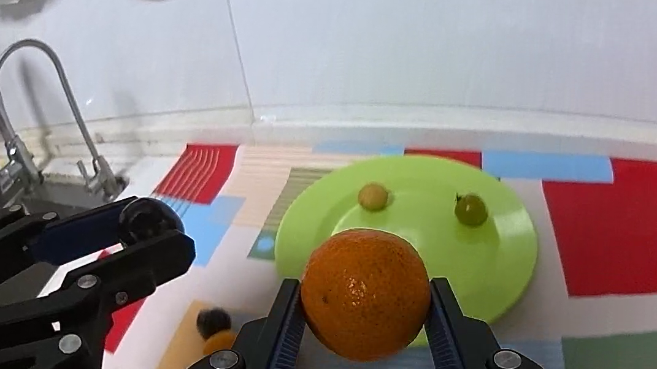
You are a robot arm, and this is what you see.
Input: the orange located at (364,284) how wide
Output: About 3.7cm across.
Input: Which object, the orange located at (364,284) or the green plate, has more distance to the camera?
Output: The green plate, I'd say.
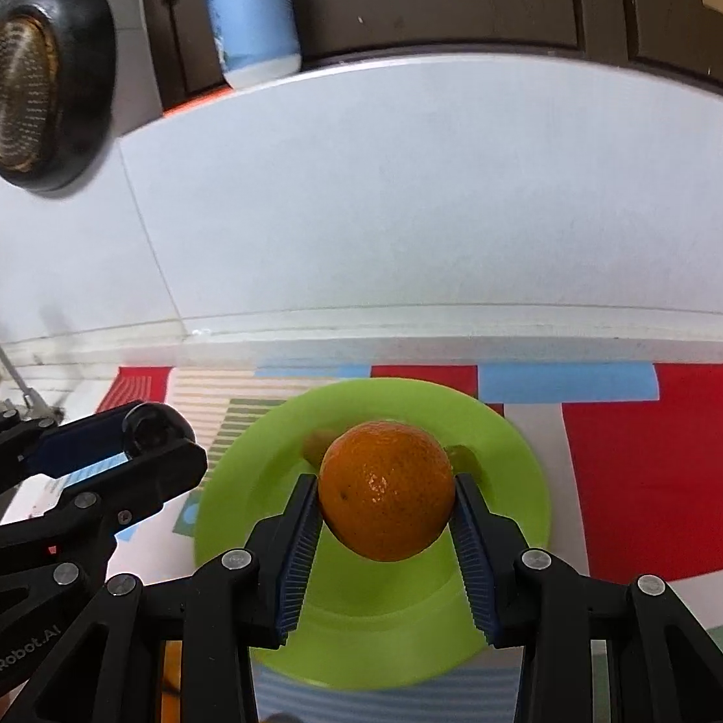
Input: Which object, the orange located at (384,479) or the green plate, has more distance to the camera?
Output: The green plate, I'd say.
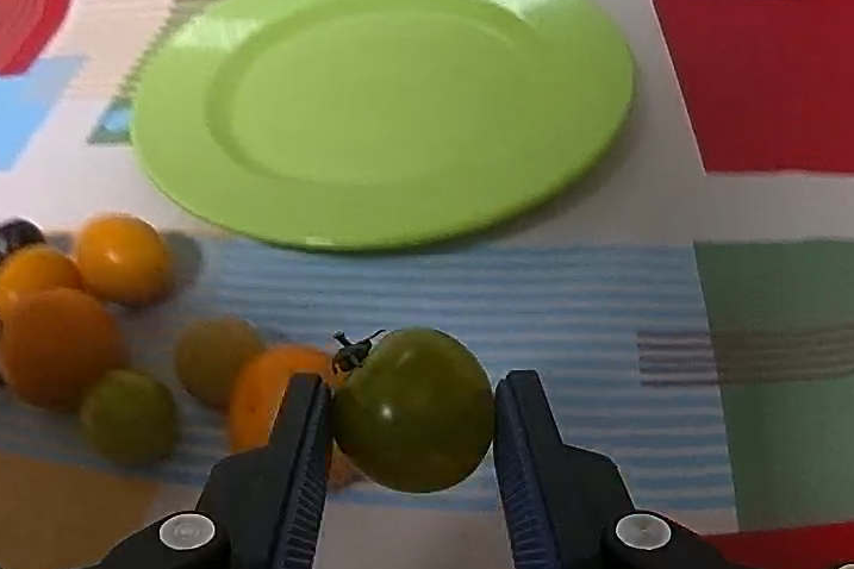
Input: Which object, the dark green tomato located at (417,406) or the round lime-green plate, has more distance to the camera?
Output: The round lime-green plate, I'd say.
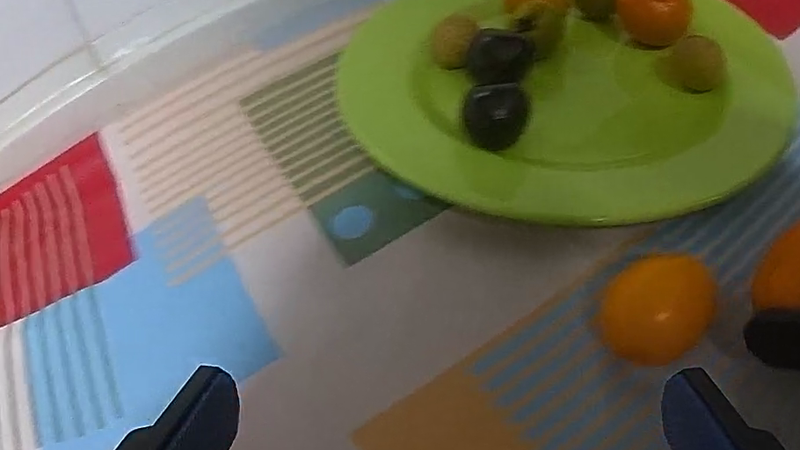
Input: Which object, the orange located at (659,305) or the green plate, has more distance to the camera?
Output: The green plate, I'd say.
